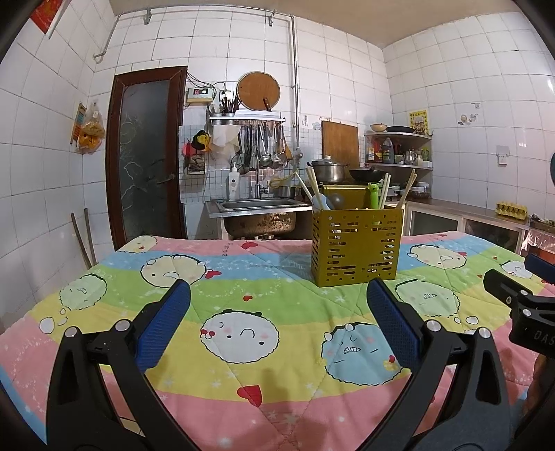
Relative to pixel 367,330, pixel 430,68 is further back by 1.18 m.
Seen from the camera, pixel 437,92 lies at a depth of 1.44 m.
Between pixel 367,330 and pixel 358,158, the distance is 2.03 m.
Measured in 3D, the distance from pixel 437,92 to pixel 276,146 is 1.83 m.
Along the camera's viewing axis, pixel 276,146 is 1.63 m out.
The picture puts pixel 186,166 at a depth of 1.43 m.
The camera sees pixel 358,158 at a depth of 1.97 m.
